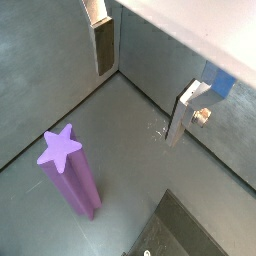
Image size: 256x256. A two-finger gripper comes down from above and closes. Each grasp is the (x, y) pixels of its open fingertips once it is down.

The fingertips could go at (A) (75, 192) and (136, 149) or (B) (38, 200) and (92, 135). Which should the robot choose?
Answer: B

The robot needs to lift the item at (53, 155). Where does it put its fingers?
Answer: [[40, 187], [89, 143]]

